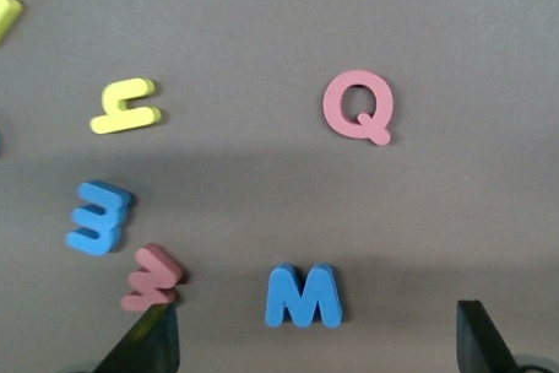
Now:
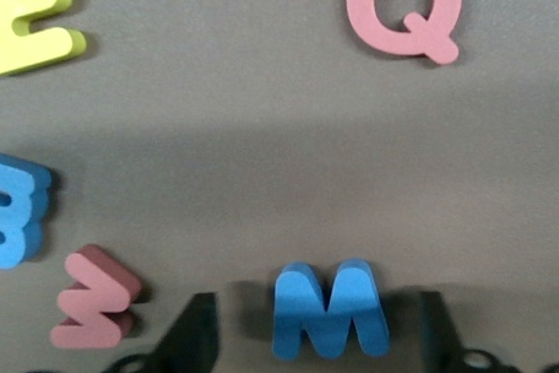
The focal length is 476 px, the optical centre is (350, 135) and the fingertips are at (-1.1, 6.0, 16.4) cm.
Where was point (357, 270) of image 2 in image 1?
[322, 270]
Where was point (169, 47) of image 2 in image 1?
[212, 121]
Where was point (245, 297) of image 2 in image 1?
[250, 283]
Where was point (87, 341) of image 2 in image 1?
[145, 306]
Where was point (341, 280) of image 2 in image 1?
[311, 277]
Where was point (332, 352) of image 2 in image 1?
[304, 323]
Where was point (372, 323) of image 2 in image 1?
[331, 305]
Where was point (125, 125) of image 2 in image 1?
[180, 168]
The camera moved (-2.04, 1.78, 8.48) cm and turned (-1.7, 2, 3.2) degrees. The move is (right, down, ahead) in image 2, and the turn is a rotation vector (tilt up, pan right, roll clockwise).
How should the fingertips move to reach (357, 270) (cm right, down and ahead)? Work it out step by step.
In image 1: (322, 270)
Lens distortion: small
Corrected for the turn = (322, 270) rotated by (1.7, -2, -3.2) degrees = (313, 257)
Parallax in x = 313 - 357 = -44 px
Pixels from centre = 313 - 350 = -37 px
Depth = (focal length * move right - pixels from centre * move ahead) / parallax = (476 * (-2.04) - (-37) * 8.48) / (-44) = (-971.04 - (-313.76)) / (-44) = -657.28 / (-44) = 14.9 cm
Right of the camera = (x - centre x) * depth / focal length = (357 - 350) * 14.9 / 476 = 0.2 cm
Down from the camera = (y - centre y) * depth / focal length = (270 - 135) * 14.9 / 476 = 4.2 cm
Offset = (right, down, depth) - fingertips = (0.2, 4.2, 14.9) - (-1.1, 6.0, 16.4) = (1.3, -1.8, -1.5) cm
Between the fingers? no
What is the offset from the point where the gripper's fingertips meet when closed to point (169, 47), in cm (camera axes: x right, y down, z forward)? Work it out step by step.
In image 1: (212, 121)
Lens distortion: small
Corrected for the turn = (212, 121) rotated by (1.7, -2, -3.2) degrees = (193, 115)
Parallax in y = 115 - 47 = 68 px
Pixels from centre = 115 - 135 = -20 px
Depth = (focal length * move down - pixels from centre * move ahead) / parallax = (476 * 1.78 - (-20) * 8.48) / 68 = (847.28 - (-169.6)) / 68 = 1016.88 / 68 = 15.0 cm
Right of the camera = (x - centre x) * depth / focal length = (169 - 350) * 15.0 / 476 = -5.7 cm
Down from the camera = (y - centre y) * depth / focal length = (47 - 135) * 15.0 / 476 = -2.8 cm
Offset = (right, down, depth) - fingertips = (-5.7, -2.8, 15.0) - (-1.1, 6.0, 16.4) = (-4.6, -8.8, -1.4) cm
Between the fingers? no
